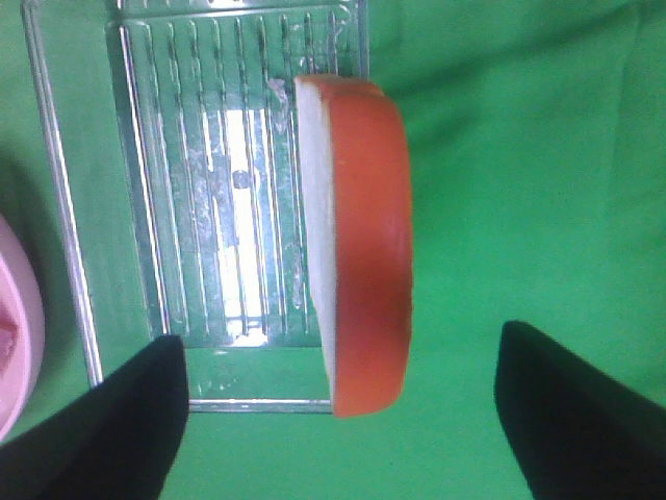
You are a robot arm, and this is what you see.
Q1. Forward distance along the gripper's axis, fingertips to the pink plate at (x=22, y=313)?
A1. 5.1 inches

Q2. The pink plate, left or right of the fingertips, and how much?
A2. left: 5.9 inches

